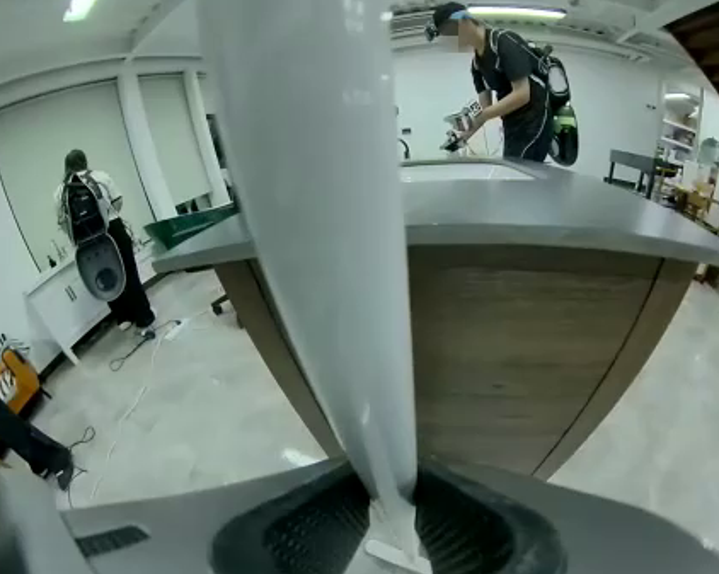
**Find out if pixel (195, 125) is farther than 560 centimetres from the camera
Return a boolean.**
false

**The bench at (551, 341) from pixel (253, 292), distance? [cm] Digits only.**
29.0

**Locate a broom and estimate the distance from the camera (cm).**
can't see any broom

